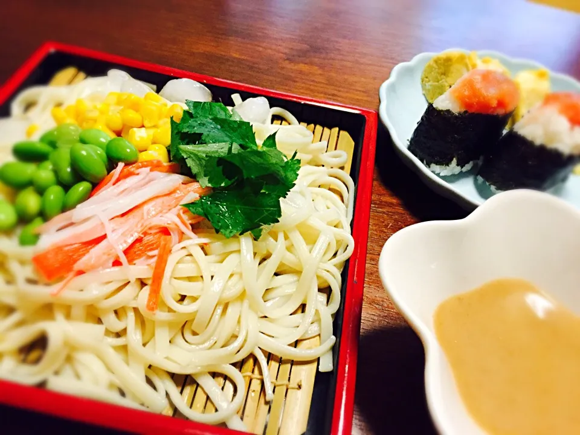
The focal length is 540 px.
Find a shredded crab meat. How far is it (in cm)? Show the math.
Position in the image: (119, 223)
Opposite edges: (35, 263), (208, 189)
Size in pixels = sqrt((208 - 35)^2 + (263 - 189)^2) = 188 px
True size ≈ 7.9 cm
Depth = focal length * true size / size in pixels = 540 * 7.9 / 188 = 22.7 cm
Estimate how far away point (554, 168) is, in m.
0.265
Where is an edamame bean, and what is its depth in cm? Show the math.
Position in the image: (31, 151)
Opposite edges: (12, 150), (51, 151)
Size in pixels = sqrt((51 - 12)^2 + (151 - 150)^2) = 39 px
True size ≈ 1.5 cm
Depth = focal length * true size / size in pixels = 540 * 1.5 / 39 = 20.8 cm
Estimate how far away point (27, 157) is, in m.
0.208
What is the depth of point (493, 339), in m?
0.215
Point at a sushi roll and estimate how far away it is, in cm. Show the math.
Position in the image: (464, 121)
Opposite edges: (424, 164), (507, 77)
Size in pixels = sqrt((507 - 424)^2 + (164 - 77)^2) = 120 px
True size ≈ 6.5 cm
Depth = focal length * true size / size in pixels = 540 * 6.5 / 120 = 29.2 cm
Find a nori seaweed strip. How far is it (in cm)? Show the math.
Position in the image: (455, 136)
Opposite edges: (409, 143), (504, 126)
Size in pixels = sqrt((504 - 409)^2 + (143 - 126)^2) = 97 px
True size ≈ 5.3 cm
Depth = focal length * true size / size in pixels = 540 * 5.3 / 97 = 29.5 cm
